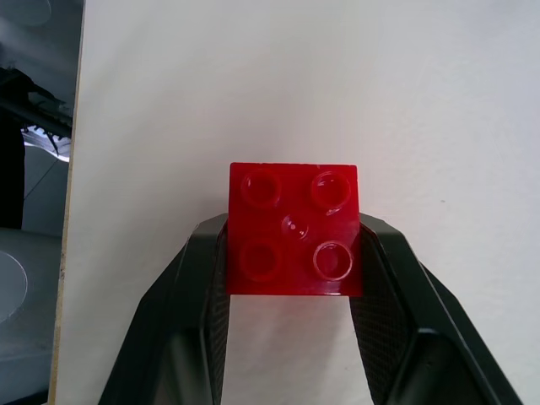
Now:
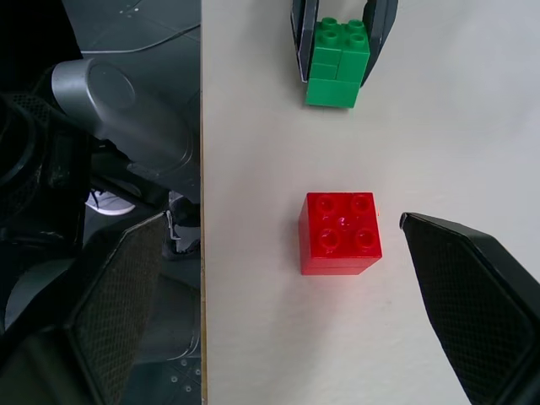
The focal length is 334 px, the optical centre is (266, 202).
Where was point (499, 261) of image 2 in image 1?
on the gripper
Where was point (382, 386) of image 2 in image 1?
out of view
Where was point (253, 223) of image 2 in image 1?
[163, 205]
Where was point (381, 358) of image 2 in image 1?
out of view
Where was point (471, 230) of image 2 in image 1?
on the gripper
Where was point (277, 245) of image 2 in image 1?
hidden
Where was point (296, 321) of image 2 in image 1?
hidden
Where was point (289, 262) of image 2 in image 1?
hidden
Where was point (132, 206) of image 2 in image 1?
hidden
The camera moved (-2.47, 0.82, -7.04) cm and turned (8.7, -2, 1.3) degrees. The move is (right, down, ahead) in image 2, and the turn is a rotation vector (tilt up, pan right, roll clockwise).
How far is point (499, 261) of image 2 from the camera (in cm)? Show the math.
Match in image 1: it moves with the camera, so can't triangulate
Depth ≈ 6.5 cm
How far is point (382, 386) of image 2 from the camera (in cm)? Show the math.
Match in image 1: out of view, so can't triangulate
Depth ≈ 15.6 cm
